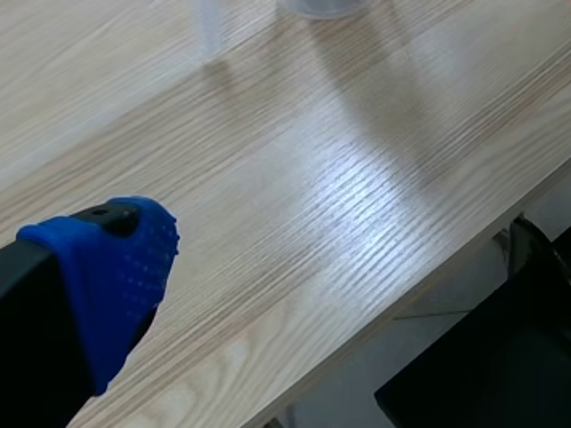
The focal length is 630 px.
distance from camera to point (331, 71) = 37.7 centimeters
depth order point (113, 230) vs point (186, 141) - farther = Point (186, 141)
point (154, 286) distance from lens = 11.3 centimeters
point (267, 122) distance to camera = 36.6 centimeters
